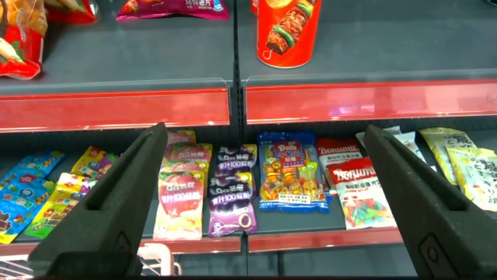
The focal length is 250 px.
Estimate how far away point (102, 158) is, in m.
0.690
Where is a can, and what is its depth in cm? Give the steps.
Location: (287, 16)
Endpoints: (257, 32), (315, 34)
Span in the image = sqrt((315 - 257)^2 + (34 - 32)^2) = 58 px
Actual span ≈ 6.1 cm
Distance from the camera = focal length * actual span / span in the image = 250 * 6.1 / 58 = 26.3 cm
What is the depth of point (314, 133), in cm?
72.0
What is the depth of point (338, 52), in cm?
29.0
